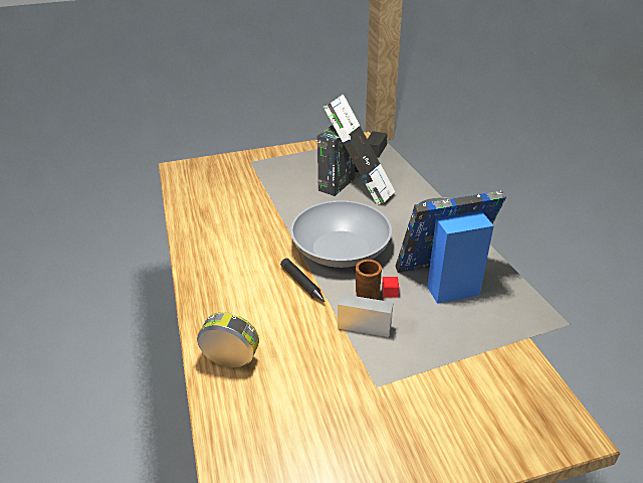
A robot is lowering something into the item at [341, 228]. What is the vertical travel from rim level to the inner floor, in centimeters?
4 cm
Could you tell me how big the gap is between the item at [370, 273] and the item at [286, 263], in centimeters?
5 cm
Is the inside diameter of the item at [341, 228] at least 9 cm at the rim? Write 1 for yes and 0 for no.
1
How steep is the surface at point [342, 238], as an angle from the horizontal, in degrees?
0°
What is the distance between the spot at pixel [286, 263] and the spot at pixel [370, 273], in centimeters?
15 cm
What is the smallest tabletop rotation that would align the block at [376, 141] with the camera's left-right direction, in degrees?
69°
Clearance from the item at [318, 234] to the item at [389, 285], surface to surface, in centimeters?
4 cm
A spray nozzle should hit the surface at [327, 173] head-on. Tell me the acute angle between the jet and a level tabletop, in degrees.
0°
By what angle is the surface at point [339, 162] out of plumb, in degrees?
0°
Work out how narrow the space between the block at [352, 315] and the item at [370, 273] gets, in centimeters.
4 cm
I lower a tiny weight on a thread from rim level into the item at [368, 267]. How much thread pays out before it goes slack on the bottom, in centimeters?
6 cm
